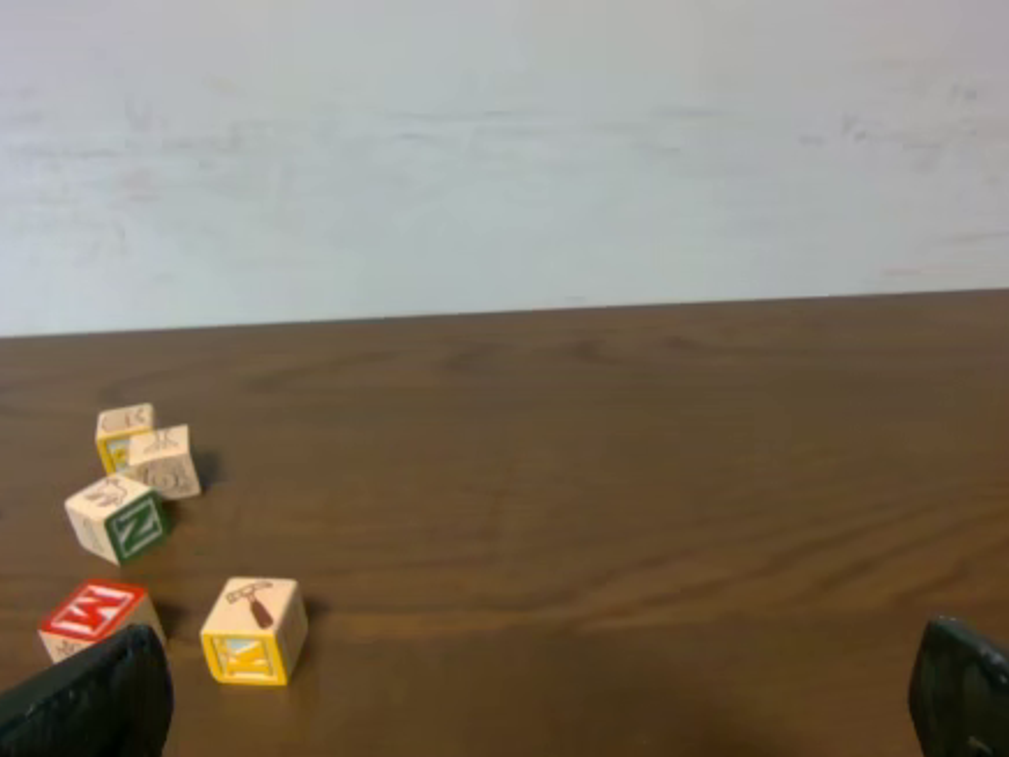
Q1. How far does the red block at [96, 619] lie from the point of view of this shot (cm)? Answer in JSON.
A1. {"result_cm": 29.1}

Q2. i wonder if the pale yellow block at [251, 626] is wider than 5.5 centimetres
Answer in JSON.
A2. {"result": false}

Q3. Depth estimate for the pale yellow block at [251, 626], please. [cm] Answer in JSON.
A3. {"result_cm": 28.9}

